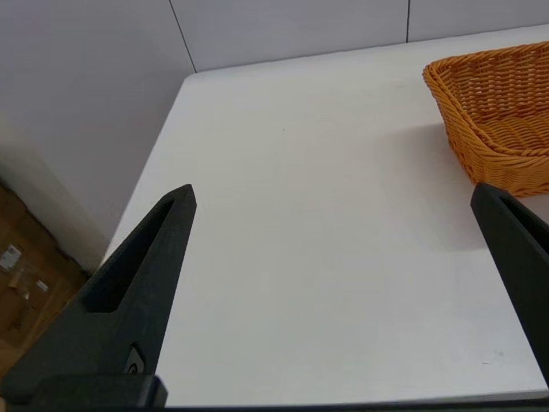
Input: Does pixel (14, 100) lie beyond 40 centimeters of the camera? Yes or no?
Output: Yes.
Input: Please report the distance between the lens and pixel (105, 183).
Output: Somewhere near 84.4 centimeters.
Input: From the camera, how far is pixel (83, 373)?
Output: I'd say 6.5 centimeters.
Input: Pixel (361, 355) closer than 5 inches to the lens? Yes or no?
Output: No.
